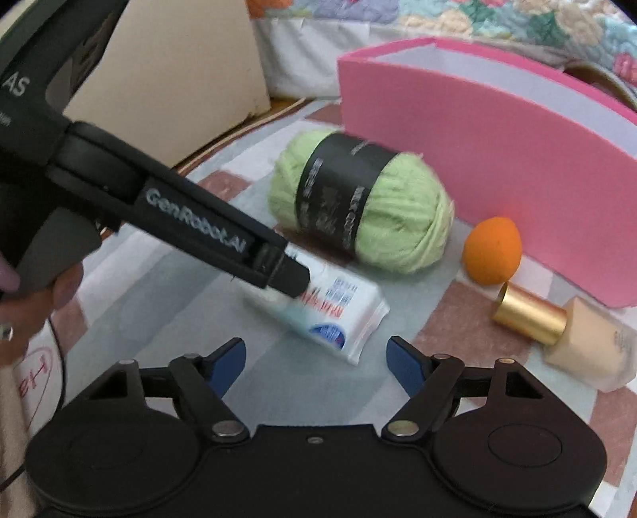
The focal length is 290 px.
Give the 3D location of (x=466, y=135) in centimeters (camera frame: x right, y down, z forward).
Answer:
(9.6, -8.9, 15.5)

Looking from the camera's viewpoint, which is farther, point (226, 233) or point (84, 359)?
point (84, 359)

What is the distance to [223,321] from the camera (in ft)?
0.599

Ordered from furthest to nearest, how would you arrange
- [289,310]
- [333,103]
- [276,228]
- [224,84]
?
1. [333,103]
2. [224,84]
3. [276,228]
4. [289,310]

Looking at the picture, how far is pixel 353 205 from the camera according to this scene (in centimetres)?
14.9

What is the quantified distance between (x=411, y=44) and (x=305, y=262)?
0.264 m

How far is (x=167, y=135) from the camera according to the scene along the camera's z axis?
298mm

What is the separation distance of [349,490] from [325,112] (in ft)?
1.338

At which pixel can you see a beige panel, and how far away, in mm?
[167, 75], 254 mm

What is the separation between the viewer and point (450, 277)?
0.587ft

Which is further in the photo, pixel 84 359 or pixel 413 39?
pixel 413 39

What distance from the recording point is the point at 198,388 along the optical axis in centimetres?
7.3

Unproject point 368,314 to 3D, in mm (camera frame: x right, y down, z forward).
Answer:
(29, 20, 155)

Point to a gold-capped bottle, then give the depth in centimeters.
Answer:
(557,331), 12.0 centimeters

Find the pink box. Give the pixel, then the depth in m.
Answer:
(497, 160), 0.151 m

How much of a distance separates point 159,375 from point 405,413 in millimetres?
72

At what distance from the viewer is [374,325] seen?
16.3cm

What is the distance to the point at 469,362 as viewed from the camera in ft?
0.474

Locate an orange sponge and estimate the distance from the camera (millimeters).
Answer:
(492,250), 152 millimeters

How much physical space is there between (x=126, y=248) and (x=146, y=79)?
19.3 centimetres

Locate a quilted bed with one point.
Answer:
[478, 19]

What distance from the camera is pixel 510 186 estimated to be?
0.155m
